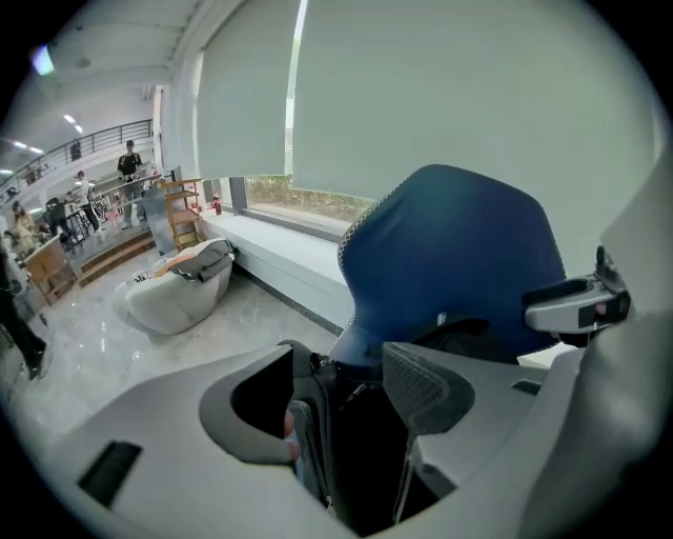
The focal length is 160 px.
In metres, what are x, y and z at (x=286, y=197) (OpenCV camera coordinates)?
(-0.417, -0.585, 1.213)

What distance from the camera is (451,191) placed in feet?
0.756

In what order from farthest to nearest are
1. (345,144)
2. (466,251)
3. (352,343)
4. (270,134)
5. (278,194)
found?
(278,194), (270,134), (345,144), (352,343), (466,251)

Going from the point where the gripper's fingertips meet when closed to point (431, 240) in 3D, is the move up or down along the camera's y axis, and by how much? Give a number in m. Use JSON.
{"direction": "up", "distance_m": 0.102}

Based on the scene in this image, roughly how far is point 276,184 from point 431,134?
1.198 metres

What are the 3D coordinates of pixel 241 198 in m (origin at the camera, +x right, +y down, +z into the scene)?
(-0.912, -0.666, 1.309)

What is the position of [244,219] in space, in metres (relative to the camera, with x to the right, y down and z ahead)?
(-0.817, -0.430, 1.254)

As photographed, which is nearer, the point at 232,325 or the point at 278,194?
the point at 232,325

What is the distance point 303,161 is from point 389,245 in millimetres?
694

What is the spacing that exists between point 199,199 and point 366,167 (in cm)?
227.1

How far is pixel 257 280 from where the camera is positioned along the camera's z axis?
1103 millimetres

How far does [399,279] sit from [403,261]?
0.036m

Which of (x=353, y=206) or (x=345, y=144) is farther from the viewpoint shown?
(x=353, y=206)

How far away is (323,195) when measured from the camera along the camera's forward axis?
41.03 inches

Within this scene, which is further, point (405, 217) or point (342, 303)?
point (342, 303)

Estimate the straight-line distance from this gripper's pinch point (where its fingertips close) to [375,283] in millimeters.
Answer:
208

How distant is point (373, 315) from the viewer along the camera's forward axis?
0.351 meters

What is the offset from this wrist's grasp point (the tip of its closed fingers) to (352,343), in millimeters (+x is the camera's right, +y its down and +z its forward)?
(29, 122, 236)

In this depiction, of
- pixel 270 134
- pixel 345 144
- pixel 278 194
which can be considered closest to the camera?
pixel 345 144

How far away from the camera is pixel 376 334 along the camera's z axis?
0.368 meters

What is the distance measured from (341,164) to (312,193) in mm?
516

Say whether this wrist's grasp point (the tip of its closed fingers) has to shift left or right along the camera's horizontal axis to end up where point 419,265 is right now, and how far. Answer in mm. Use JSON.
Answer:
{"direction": "right", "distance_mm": 141}

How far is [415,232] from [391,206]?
6.2 centimetres

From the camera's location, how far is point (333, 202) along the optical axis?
1026 mm

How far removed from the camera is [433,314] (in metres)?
0.280

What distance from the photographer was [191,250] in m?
1.036

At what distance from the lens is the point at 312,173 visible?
0.696 m
